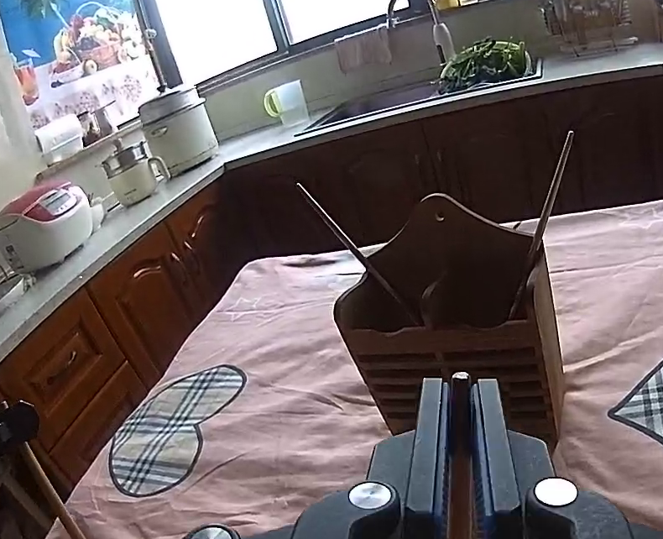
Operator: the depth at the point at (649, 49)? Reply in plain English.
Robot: Depth: 1.27 metres.
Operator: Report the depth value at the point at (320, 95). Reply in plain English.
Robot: Close to 2.09 metres.
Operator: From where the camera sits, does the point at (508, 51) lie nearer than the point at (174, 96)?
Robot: yes
